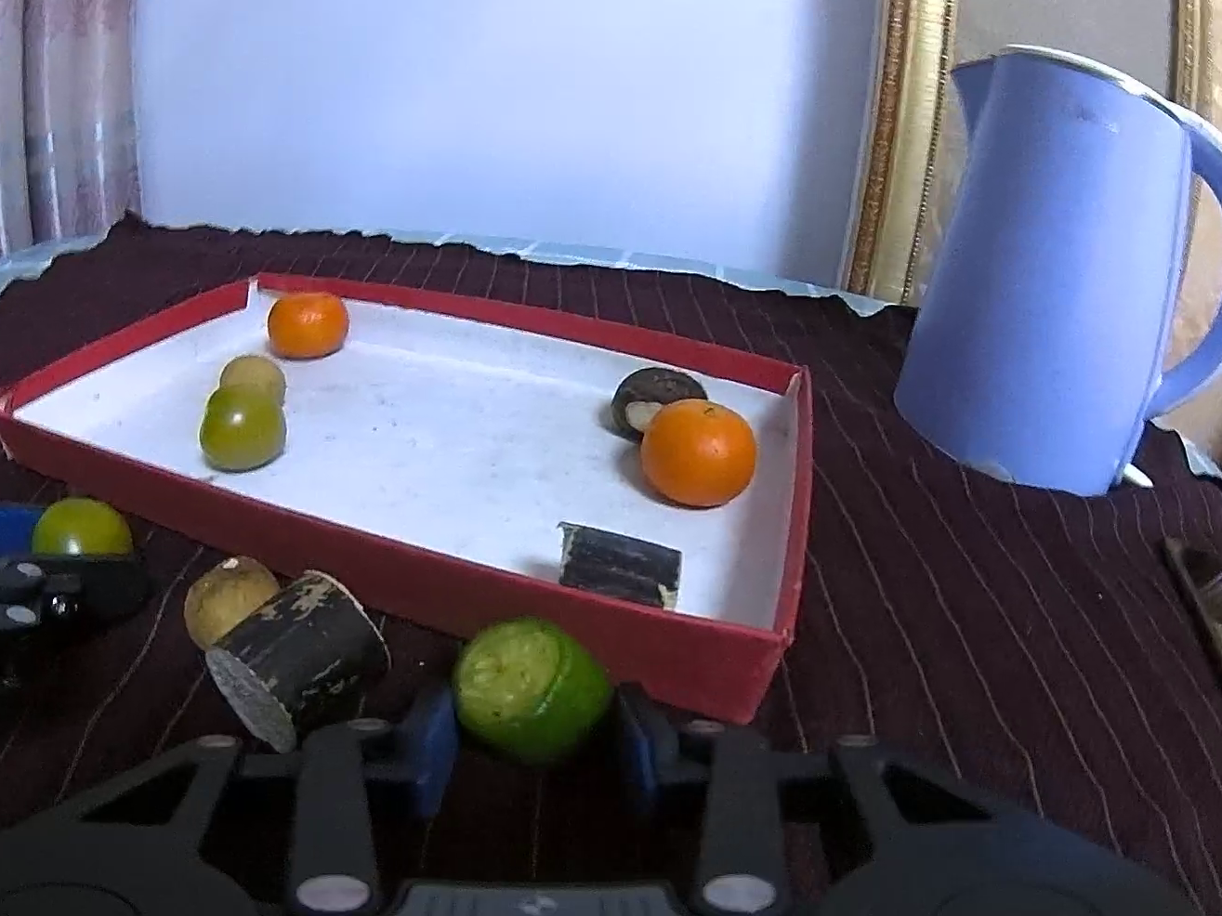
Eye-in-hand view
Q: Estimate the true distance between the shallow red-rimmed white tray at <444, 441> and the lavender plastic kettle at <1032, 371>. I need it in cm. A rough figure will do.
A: ~28 cm.
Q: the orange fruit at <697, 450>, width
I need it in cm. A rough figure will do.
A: ~4 cm.
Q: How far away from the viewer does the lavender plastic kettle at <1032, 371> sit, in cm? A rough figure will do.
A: ~27 cm.
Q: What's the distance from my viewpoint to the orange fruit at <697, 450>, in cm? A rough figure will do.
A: ~24 cm.
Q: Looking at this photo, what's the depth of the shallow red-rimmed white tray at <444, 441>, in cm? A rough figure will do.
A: ~28 cm.
